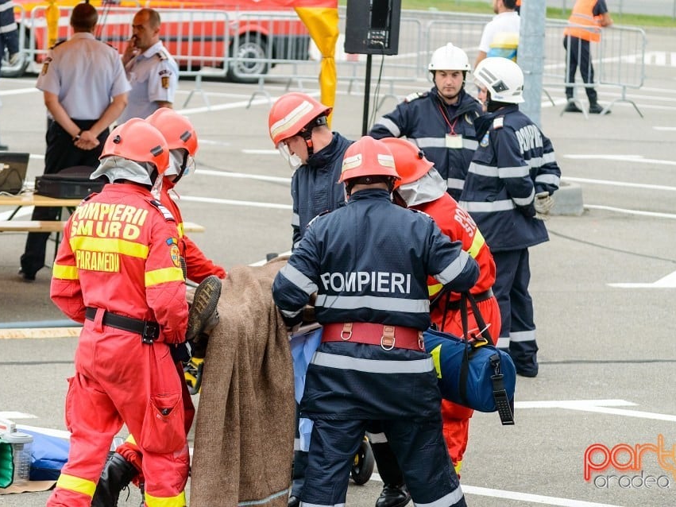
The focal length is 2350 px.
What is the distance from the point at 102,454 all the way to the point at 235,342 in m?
0.73

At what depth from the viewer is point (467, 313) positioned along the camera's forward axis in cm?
1091

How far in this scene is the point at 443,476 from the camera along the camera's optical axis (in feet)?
32.6

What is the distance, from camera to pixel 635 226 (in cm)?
2502

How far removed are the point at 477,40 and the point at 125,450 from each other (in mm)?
39886

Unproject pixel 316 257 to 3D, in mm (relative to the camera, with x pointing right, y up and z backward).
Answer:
(-90, -15, -9797)

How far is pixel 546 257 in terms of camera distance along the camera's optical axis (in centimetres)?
2211

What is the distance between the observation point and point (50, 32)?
26995mm

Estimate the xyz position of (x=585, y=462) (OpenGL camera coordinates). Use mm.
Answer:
(1352, -1141, -12838)

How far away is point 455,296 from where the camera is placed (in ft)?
36.5

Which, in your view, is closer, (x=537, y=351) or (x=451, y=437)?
(x=451, y=437)

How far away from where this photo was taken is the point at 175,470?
9952 mm

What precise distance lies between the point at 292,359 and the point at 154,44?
968 centimetres

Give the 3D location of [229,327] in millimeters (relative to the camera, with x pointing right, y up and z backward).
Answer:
(-455, -310, -9882)

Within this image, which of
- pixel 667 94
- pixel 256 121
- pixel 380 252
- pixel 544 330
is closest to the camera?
pixel 380 252

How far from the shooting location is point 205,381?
980cm

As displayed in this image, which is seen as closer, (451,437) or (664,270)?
(451,437)

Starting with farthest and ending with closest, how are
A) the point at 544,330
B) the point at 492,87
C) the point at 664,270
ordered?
the point at 664,270 > the point at 544,330 > the point at 492,87

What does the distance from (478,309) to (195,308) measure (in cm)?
173

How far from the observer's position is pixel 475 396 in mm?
10212

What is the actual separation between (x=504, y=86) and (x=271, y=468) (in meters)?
5.38

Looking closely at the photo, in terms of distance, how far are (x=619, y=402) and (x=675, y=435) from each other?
115cm

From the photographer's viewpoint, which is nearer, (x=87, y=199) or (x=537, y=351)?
(x=87, y=199)
